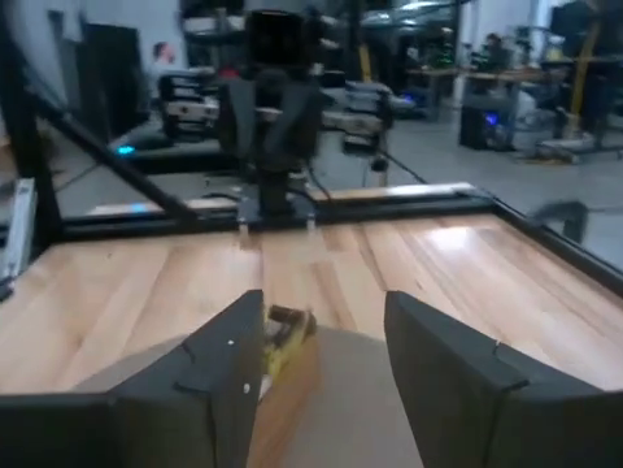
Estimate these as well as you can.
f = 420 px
As far as I can tell, the surface at (386, 108) is 33.8 cm from the camera.
The direct distance between the surface at (386, 108) and the surface at (303, 72) works out to 7.2 cm.
The camera is separated from the surface at (403, 342) by 9.6 cm.
The camera is separated from the surface at (16, 364) by 38.0 cm.
